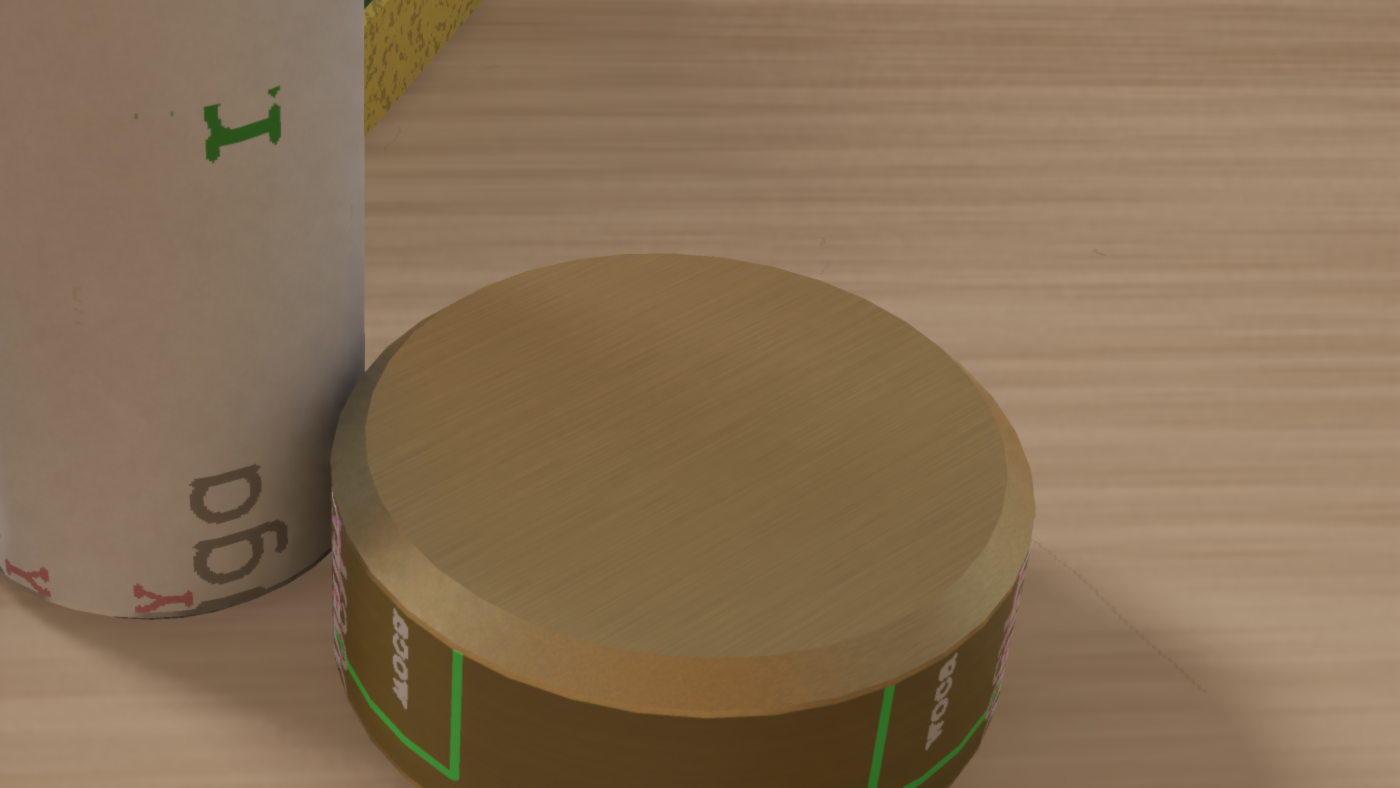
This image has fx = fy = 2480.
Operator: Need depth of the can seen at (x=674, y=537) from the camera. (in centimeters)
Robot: Maybe 28.3 cm.
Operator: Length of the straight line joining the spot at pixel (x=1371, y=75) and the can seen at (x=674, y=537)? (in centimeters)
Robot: My estimate is 22.5 cm.
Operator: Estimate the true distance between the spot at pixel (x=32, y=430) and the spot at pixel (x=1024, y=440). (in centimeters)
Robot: Around 14.2 cm.
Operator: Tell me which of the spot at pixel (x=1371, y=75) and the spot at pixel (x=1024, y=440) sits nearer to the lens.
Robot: The spot at pixel (x=1024, y=440) is in front.
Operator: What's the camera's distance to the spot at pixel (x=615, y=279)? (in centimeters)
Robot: Somewhere near 32.2 cm.
